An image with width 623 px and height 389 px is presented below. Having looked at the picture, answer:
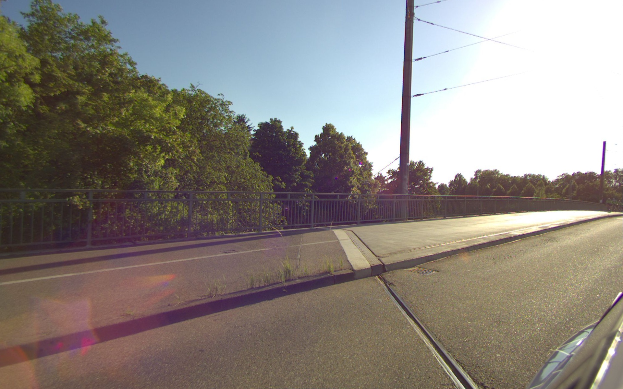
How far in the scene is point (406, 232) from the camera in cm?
1065

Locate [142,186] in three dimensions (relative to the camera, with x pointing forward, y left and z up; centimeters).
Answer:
(800, 410, 11)

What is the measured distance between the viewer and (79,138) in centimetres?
864

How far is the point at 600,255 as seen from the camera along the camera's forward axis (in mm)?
8277

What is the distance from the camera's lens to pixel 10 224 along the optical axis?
21.8 feet

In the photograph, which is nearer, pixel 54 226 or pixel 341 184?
pixel 54 226

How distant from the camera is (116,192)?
7444 mm

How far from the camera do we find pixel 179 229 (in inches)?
328

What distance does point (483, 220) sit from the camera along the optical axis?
16142 millimetres

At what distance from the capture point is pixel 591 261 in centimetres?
741

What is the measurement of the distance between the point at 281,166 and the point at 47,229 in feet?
98.3

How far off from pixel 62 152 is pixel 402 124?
13248 mm

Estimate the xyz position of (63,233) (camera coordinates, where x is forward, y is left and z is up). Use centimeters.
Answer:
(669, 507, -86)

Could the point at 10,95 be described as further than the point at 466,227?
No

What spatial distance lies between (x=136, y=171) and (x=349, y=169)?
121 ft

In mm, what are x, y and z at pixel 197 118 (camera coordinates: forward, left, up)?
(14991, 5129, 3250)

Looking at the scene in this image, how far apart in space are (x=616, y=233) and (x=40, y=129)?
2065 cm

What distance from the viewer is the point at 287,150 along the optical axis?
36319 millimetres

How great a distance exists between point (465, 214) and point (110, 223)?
712 inches

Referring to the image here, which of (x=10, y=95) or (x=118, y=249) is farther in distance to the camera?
(x=10, y=95)

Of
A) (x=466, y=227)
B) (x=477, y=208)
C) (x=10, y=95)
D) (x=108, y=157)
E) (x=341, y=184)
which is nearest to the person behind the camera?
(x=108, y=157)

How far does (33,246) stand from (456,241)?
10334mm

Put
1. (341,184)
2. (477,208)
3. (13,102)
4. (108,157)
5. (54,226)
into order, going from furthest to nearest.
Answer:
(341,184)
(477,208)
(13,102)
(108,157)
(54,226)
